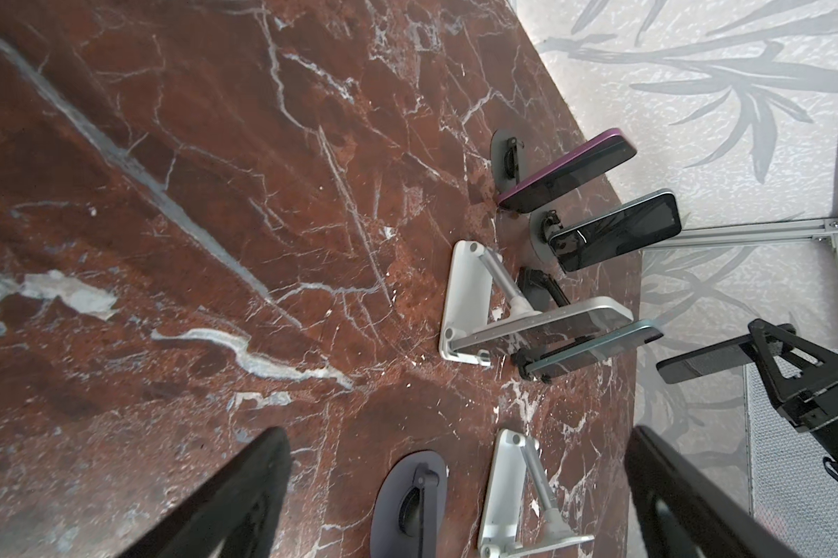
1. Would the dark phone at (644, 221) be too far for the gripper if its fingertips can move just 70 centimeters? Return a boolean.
false
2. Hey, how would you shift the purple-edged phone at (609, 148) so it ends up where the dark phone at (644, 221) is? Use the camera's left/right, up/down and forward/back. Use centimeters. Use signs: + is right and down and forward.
(+7.0, +6.3, +6.6)
